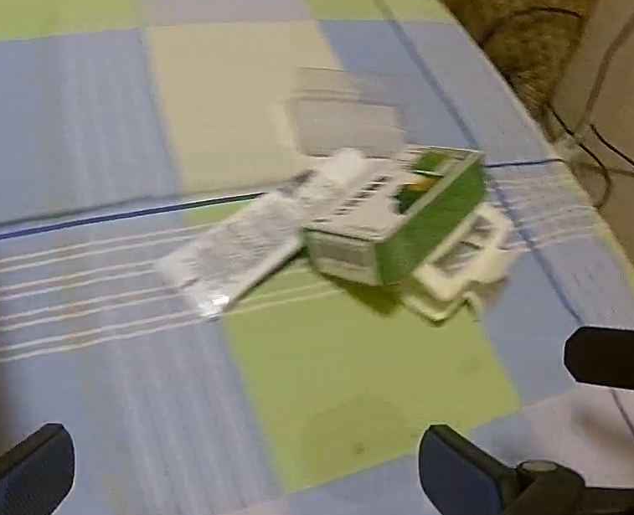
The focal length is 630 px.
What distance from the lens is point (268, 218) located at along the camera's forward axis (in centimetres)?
35.2

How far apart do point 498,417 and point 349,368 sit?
90 millimetres

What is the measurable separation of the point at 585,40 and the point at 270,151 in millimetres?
789

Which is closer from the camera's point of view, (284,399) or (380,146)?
(284,399)

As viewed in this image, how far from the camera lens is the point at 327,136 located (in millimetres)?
417

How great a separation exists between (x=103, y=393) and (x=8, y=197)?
132mm

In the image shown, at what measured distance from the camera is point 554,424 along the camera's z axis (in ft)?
1.098

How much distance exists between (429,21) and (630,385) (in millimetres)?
449

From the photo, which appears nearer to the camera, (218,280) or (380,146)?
(218,280)

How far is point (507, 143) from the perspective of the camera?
1.546ft

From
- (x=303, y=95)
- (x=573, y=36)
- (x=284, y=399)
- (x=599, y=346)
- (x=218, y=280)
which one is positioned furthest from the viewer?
(x=573, y=36)

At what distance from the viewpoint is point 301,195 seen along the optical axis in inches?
14.20

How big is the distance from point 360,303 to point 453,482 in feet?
0.771

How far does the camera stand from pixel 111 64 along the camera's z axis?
405 millimetres

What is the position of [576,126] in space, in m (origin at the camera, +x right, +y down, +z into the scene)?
(0.451, -0.227, 0.997)

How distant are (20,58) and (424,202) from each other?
0.954 ft

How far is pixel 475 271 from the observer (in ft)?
1.148

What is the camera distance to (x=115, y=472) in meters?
0.257

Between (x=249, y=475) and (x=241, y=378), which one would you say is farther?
(x=241, y=378)

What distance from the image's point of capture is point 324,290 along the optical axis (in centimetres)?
34.7

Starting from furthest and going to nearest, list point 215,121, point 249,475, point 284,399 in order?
point 215,121, point 284,399, point 249,475

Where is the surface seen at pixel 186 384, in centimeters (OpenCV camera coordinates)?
(-6.3, 6.1, 29.2)

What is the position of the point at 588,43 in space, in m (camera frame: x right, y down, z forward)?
(0.462, -0.359, 0.937)
